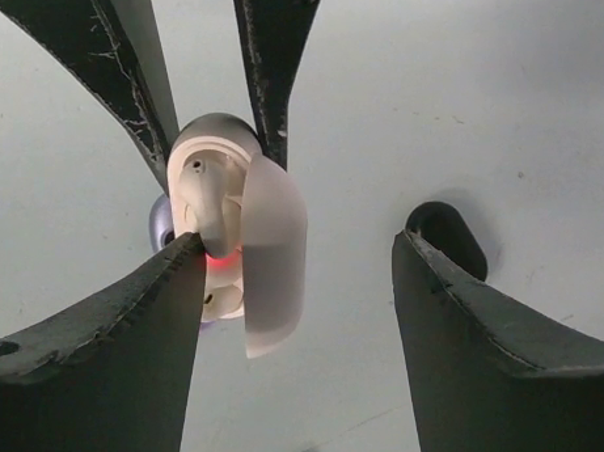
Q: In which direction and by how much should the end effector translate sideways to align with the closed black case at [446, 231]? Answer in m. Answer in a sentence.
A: The side-to-side move that centers the gripper on the closed black case at [446, 231] is 0.094 metres to the right.
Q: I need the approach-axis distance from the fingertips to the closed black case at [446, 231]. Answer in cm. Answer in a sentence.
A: Projected onto the approach axis, the distance from the fingertips to the closed black case at [446, 231] comes to 12.3 centimetres.
